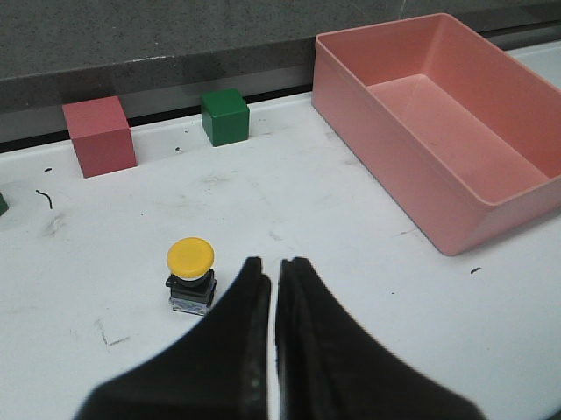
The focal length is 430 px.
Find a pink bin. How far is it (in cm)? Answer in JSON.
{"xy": [452, 124], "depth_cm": 62.1}
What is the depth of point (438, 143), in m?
0.59
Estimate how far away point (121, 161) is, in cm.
49.3
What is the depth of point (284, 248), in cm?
44.9
